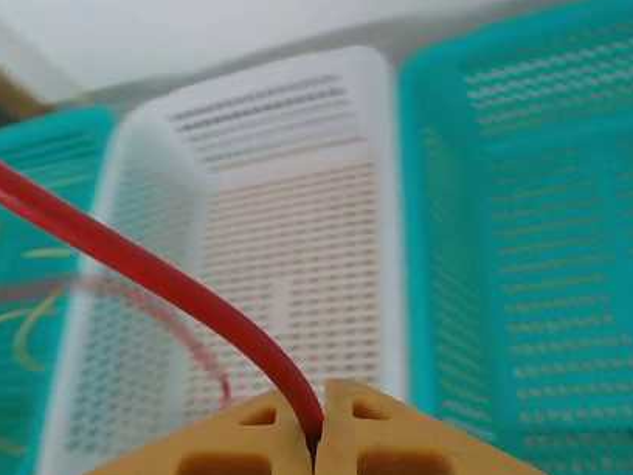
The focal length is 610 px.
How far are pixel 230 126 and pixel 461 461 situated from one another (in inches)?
20.14

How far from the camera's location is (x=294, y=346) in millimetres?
506

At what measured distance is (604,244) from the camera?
443 millimetres

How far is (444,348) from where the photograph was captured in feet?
1.241

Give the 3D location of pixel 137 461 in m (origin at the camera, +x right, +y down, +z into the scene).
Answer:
(-0.020, 0.025, 0.071)

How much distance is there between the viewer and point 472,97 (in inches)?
18.63

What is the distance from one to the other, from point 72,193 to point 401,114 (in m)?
0.417

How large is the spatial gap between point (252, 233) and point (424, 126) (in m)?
0.202

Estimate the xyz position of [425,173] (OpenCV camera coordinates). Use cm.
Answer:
(7.6, -4.5, 42.2)

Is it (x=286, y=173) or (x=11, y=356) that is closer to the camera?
(x=286, y=173)

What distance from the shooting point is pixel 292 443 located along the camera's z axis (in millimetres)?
75

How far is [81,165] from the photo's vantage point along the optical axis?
25.72 inches

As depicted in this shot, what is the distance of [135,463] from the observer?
0.071m

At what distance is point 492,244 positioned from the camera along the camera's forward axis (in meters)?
0.476

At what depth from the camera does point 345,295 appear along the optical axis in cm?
50.6

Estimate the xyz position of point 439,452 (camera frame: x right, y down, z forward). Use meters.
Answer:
(0.014, 0.025, 0.073)

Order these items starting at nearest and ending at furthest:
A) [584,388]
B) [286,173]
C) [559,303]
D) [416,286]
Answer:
[416,286] → [584,388] → [559,303] → [286,173]

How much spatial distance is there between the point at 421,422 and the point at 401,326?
29.3cm

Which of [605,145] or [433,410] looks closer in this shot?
[433,410]

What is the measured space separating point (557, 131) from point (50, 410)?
442 millimetres

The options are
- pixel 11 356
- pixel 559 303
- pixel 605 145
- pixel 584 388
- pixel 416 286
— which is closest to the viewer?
pixel 416 286

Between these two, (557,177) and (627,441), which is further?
(557,177)

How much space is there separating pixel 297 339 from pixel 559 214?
228mm
